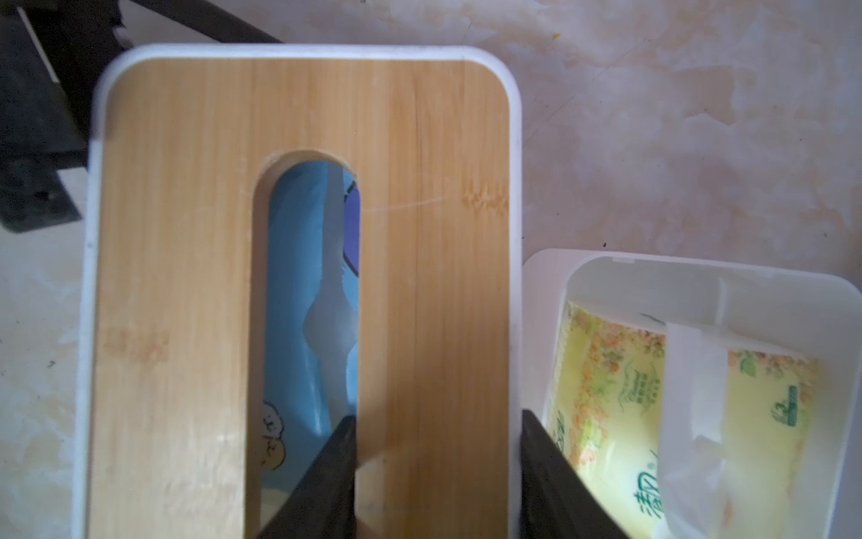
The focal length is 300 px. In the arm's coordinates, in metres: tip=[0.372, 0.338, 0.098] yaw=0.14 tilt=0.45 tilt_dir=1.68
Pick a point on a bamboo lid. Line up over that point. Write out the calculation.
Bamboo lid: pixel (186, 280)
Spot straight below the gripper: (435, 437)
Offset right in the picture ≈ -0.069 m
Offset up in the picture ≈ 0.046 m
Picture right, in the arm's axes = (cos(yaw), sin(yaw)) = (cos(0.14), sin(0.14)) = (0.990, 0.140)
Picture up, in the arm's axes = (-sin(yaw), cos(yaw)) = (-0.140, 0.990)
Move = offset right × picture right + offset up × picture up = -0.069 × (0.990, 0.140) + 0.046 × (-0.140, 0.990) = (-0.075, 0.036) m
Goal = tip + move = (0.372, 0.338) + (-0.075, 0.036) = (0.297, 0.374) m
Length of the move = √((-0.075)² + 0.036²) = 0.083 m
Lined up before the move (within 0.02 m)? 0.083 ≥ 0.02, so no
